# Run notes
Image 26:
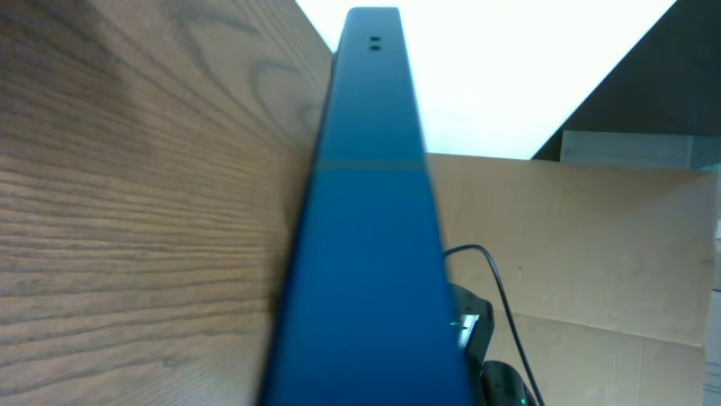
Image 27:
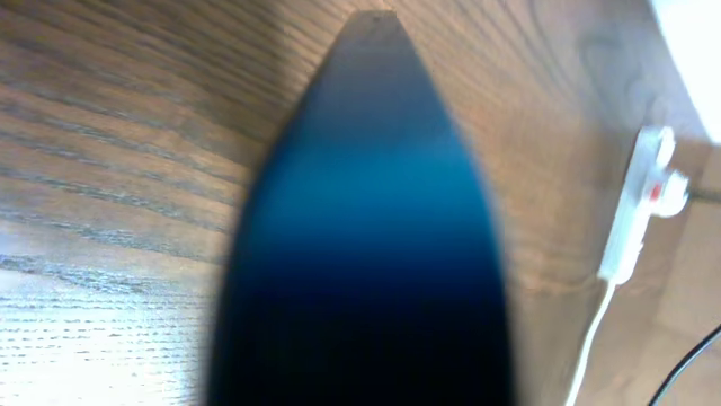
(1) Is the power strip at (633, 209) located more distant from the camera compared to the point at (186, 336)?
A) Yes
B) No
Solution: A) Yes
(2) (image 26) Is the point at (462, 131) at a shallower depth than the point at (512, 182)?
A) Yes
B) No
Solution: A) Yes
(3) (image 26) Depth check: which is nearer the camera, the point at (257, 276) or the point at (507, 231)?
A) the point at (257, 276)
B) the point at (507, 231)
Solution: A) the point at (257, 276)
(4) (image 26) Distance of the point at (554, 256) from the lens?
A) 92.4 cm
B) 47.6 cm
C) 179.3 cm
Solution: A) 92.4 cm
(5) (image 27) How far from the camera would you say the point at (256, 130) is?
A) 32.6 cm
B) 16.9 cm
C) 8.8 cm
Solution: B) 16.9 cm
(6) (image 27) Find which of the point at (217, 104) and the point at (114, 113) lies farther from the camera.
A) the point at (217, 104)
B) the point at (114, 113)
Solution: A) the point at (217, 104)
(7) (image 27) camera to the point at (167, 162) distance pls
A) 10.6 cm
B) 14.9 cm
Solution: B) 14.9 cm
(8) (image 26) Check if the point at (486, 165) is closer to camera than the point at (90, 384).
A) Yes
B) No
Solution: B) No
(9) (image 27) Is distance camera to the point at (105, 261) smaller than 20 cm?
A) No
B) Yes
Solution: B) Yes
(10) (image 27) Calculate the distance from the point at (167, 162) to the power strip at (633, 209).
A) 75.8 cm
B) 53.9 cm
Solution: B) 53.9 cm
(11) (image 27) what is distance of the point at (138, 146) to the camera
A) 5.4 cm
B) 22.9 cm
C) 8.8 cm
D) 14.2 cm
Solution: D) 14.2 cm
